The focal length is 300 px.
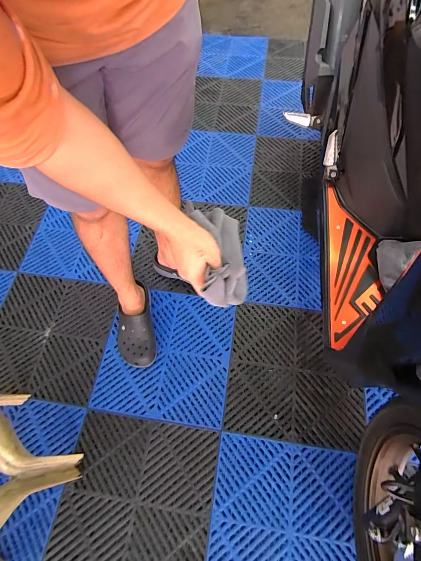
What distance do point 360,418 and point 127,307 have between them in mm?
735

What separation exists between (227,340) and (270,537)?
0.50 meters

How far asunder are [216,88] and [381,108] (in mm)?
1103

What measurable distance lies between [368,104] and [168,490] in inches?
40.34

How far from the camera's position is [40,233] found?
3.796 feet

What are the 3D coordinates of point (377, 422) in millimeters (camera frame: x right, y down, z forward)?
(388, 331, 694)

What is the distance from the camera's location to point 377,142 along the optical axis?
0.64 m

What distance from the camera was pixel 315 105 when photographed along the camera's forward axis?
3.173 ft

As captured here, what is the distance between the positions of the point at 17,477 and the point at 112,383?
12.70 inches

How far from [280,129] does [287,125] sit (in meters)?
0.04

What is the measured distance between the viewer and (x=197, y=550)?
27.73 inches

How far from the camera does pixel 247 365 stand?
915mm

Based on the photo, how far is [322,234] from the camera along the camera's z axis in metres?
0.75

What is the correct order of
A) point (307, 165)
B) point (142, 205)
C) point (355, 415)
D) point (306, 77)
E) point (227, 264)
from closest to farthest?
1. point (142, 205)
2. point (227, 264)
3. point (355, 415)
4. point (306, 77)
5. point (307, 165)

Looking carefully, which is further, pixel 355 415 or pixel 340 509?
pixel 355 415

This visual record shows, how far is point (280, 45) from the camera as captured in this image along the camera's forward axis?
5.268ft

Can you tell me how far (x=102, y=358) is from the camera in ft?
3.02

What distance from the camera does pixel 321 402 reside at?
858 mm

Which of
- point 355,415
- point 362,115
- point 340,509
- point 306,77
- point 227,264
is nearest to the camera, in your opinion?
point 227,264

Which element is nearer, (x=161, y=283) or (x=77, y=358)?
(x=77, y=358)

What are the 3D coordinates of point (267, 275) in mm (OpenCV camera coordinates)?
(198, -18, 1042)

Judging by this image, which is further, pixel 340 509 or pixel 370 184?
pixel 340 509

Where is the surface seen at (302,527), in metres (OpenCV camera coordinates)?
(0.225, 0.601, 0.726)
